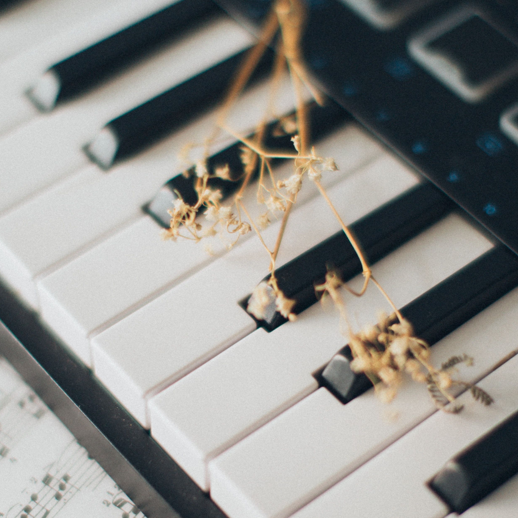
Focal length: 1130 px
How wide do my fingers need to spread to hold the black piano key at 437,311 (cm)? 0.9 centimetres
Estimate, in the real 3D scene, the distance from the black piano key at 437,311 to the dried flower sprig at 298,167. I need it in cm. 3.9 centimetres
